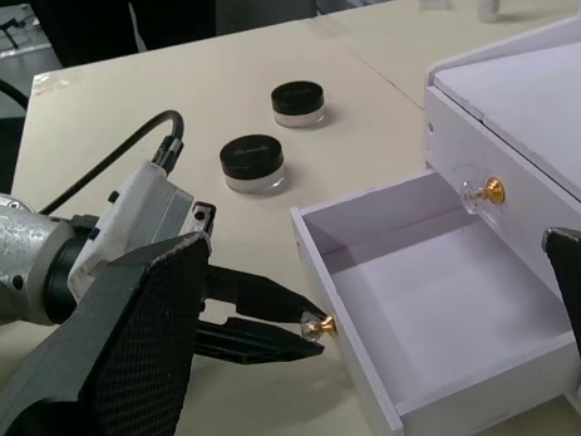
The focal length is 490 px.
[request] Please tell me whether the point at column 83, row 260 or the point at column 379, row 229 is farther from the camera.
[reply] The point at column 379, row 229.
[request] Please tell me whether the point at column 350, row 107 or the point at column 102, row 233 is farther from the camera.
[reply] The point at column 350, row 107.
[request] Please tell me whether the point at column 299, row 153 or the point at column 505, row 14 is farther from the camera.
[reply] The point at column 505, row 14.
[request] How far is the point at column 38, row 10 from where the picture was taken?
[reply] Approximately 94.1 cm.
